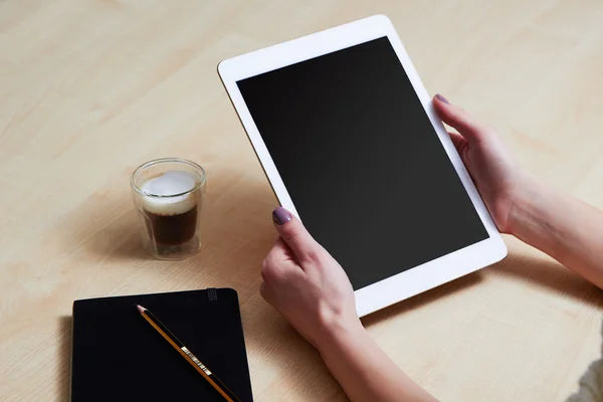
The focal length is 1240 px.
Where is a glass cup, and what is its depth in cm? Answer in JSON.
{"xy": [169, 206], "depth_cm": 103.9}
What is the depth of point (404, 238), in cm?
104.5
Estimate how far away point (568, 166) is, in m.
1.22
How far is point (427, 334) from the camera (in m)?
1.02
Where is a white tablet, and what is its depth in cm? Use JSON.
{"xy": [363, 160], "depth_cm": 106.8}
